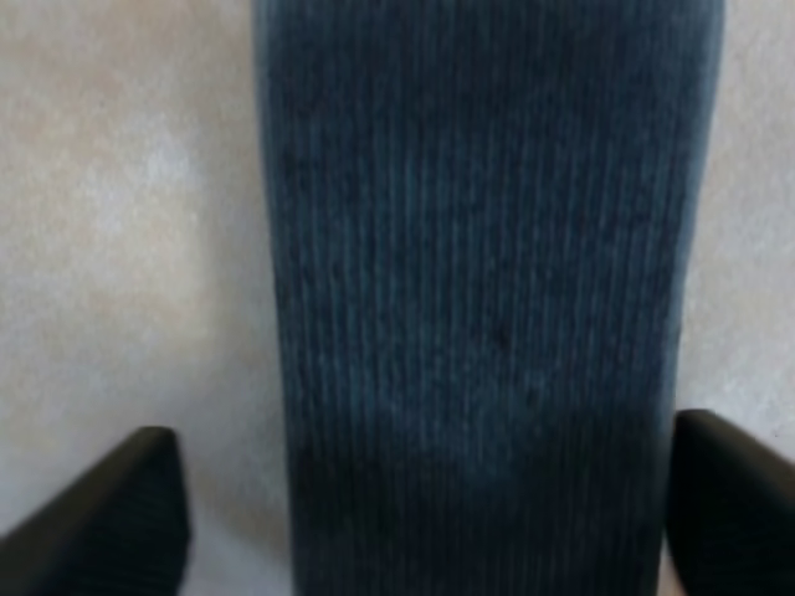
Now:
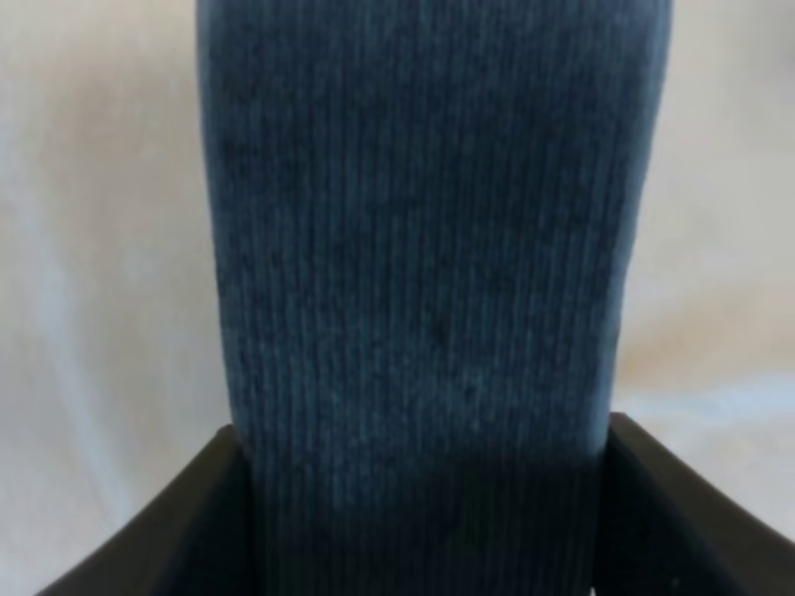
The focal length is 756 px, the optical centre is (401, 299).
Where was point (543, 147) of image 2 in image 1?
moved
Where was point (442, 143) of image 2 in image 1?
moved
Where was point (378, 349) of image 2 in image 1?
moved
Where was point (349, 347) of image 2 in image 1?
moved
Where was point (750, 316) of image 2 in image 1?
out of view
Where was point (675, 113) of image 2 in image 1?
out of view
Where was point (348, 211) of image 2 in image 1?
moved
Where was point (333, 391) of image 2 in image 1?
moved
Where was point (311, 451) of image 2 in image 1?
moved
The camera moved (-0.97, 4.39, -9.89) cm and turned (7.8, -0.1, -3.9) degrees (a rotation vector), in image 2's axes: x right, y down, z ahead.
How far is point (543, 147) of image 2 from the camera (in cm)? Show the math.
Same point in image 1: it moved, so can't triangulate
Depth by eye ≈ 8.6 cm
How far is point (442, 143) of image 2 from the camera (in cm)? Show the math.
Same point in image 1: it moved, so can't triangulate
Depth by eye ≈ 8.5 cm
